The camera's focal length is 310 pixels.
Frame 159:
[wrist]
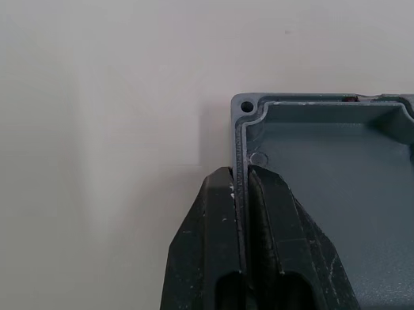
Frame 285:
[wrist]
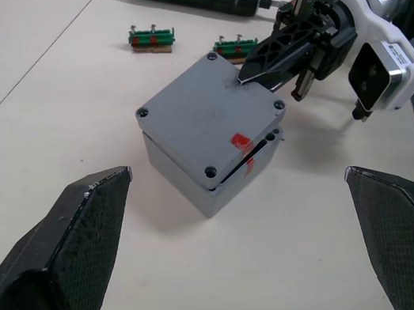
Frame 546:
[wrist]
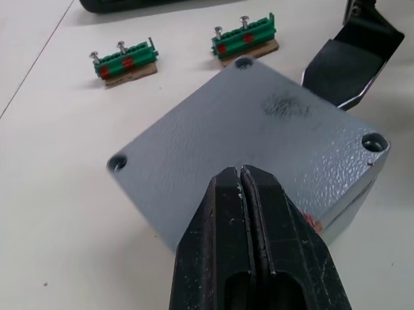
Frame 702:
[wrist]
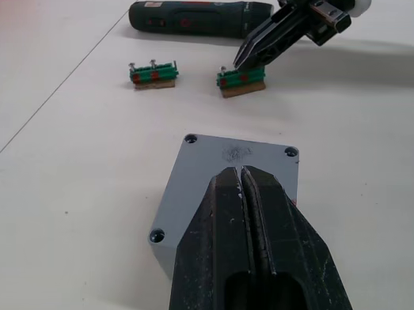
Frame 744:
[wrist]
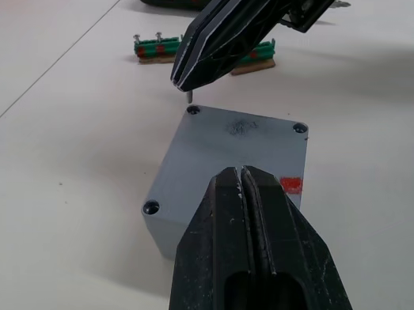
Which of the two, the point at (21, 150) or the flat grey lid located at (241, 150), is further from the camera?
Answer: The point at (21, 150)
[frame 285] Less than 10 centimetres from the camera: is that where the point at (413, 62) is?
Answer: No
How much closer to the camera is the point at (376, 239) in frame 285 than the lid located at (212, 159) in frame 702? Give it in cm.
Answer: 10.7 centimetres
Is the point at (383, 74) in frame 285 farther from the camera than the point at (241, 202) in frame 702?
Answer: Yes
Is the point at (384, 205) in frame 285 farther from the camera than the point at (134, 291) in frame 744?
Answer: No
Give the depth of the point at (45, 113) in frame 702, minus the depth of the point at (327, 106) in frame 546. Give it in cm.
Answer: 19.7 centimetres
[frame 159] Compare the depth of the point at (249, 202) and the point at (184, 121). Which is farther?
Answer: The point at (184, 121)
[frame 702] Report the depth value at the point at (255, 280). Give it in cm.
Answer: ~6.1 centimetres
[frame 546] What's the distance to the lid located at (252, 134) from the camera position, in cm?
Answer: ~11.9 centimetres
